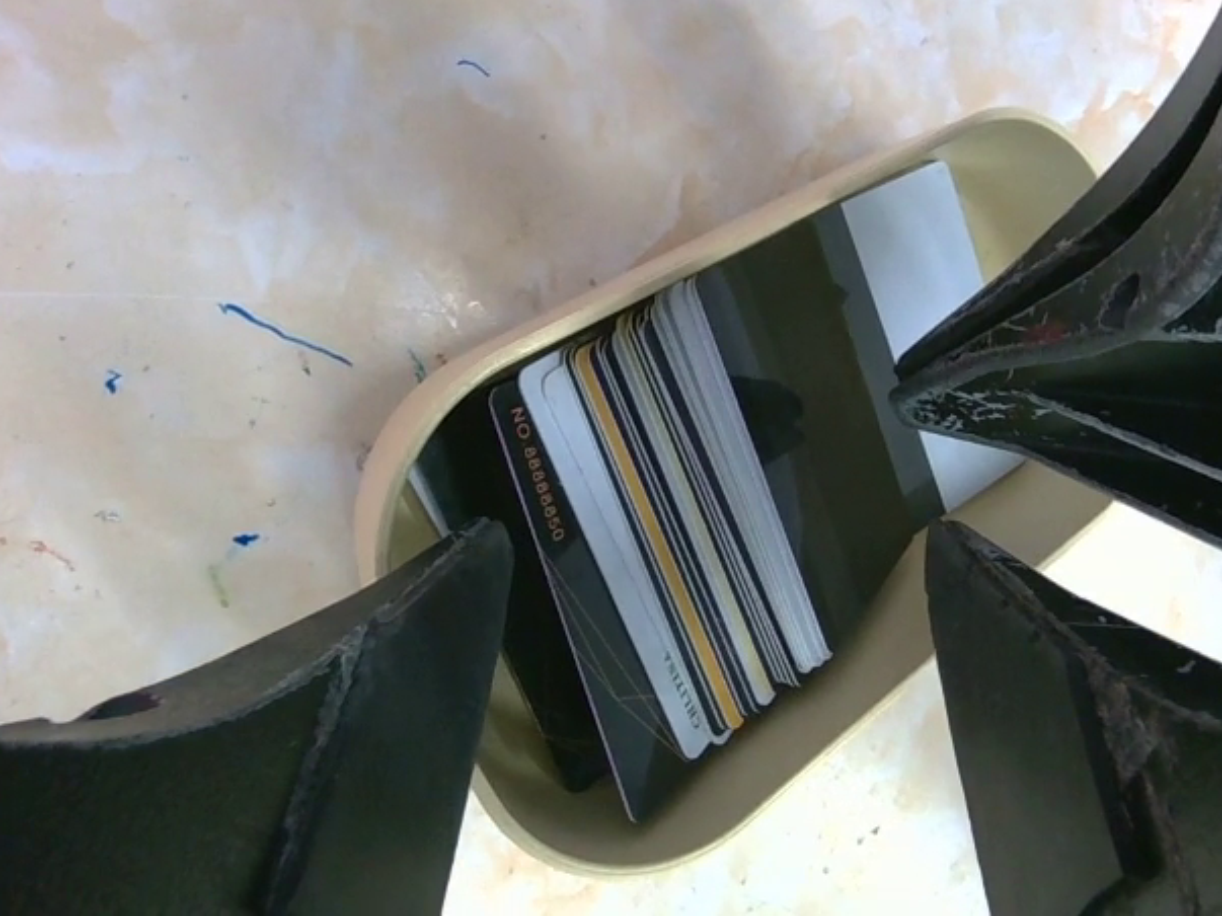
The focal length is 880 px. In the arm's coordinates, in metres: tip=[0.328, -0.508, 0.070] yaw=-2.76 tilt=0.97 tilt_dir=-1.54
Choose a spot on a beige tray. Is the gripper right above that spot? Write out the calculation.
Beige tray: at (1018, 167)
Going straight down, the gripper lands at: (659, 531)
Gap right in the picture ≈ 0.096 m
Gap up in the picture ≈ 0.086 m
Picture right, in the arm's axes = (cos(yaw), sin(yaw)) = (cos(-2.76), sin(-2.76)) = (-0.928, -0.372)
Picture up, in the arm's axes = (-sin(yaw), cos(yaw)) = (0.372, -0.928)
Move = gap right · picture right + gap up · picture up = 0.096 · (-0.928, -0.372) + 0.086 · (0.372, -0.928) = (-0.057, -0.116) m
Goal = tip + move = (0.328, -0.508) + (-0.057, -0.116) = (0.271, -0.624) m
Distance to move = √((-0.057)² + (-0.116)²) = 0.129 m
Lined up (within 0.02 m)? 0.129 ≥ 0.02, so no
